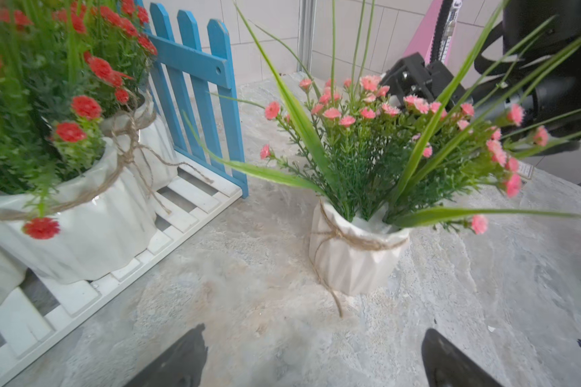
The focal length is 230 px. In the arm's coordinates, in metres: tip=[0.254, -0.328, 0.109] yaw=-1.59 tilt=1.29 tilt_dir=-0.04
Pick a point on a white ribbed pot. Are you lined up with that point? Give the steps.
White ribbed pot: at (355, 269)
Spot straight below the gripper: (304, 385)
Offset right in the image ≈ 0.037 m
Offset up in the image ≈ 0.067 m
Image right, in the arm's axes = (cos(yaw), sin(yaw)) = (cos(-1.59), sin(-1.59)) = (-0.019, -1.000)
Image up, in the arm's axes = (-sin(yaw), cos(yaw)) = (1.000, -0.019)
Move = offset right · image right + offset up · image up = 0.037 · (-0.019, -1.000) + 0.067 · (1.000, -0.019) = (0.066, -0.038) m
Goal = tip + move = (0.254, -0.328) + (0.066, -0.038) = (0.320, -0.366) m
Length of the move = √(0.066² + (-0.038)²) = 0.076 m
Lined up (within 0.02 m)? 0.076 ≥ 0.02, so no
